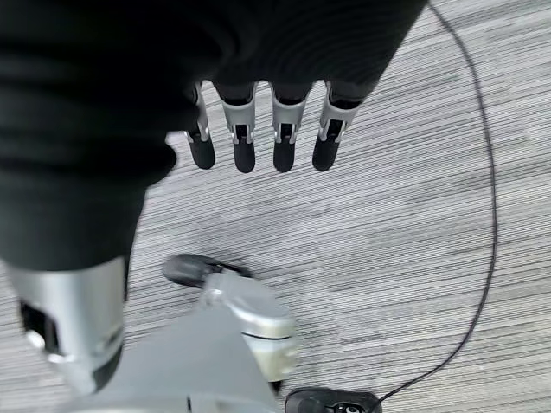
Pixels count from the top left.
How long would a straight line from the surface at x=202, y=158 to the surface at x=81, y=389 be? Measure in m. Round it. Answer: Roughly 0.13 m in a straight line.
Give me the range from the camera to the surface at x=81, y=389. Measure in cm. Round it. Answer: It's 8 cm away.
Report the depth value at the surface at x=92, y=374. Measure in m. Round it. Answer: Maybe 0.07 m.
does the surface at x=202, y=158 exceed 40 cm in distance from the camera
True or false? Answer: false
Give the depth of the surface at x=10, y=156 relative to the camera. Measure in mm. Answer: Approximately 45 mm.
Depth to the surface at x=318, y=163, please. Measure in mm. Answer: About 178 mm from the camera.
